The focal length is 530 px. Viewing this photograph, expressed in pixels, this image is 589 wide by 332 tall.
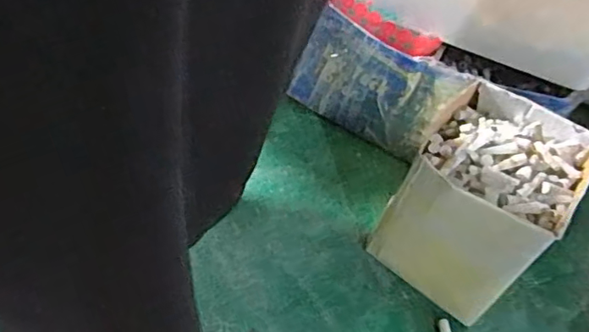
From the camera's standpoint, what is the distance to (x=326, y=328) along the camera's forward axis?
0.45 meters

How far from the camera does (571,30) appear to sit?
0.48 meters

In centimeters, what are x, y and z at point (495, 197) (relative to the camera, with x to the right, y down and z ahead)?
(13.8, 2.1, 41.3)

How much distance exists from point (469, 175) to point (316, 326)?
0.17 meters

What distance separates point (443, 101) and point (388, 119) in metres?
0.06

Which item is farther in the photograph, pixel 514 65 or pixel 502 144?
pixel 514 65

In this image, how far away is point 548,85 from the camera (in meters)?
0.53

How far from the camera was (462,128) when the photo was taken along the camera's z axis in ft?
1.51

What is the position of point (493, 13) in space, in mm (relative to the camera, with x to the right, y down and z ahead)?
(173, -138, 505)

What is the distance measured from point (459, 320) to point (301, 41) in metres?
0.40

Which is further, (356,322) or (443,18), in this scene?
(443,18)

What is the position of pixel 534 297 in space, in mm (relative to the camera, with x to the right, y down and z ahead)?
(204, 113, 525)

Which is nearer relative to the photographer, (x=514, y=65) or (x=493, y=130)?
(x=493, y=130)

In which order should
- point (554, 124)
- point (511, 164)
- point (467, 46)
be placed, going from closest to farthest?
point (511, 164) → point (554, 124) → point (467, 46)

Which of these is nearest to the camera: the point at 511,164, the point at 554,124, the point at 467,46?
the point at 511,164

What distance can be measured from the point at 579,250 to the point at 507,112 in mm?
160

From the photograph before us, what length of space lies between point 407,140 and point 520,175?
15.3cm

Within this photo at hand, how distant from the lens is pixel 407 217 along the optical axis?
448 mm

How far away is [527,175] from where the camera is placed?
432 mm

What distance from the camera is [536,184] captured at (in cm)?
43.2

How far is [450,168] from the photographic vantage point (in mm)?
430

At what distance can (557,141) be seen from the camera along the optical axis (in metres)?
0.47
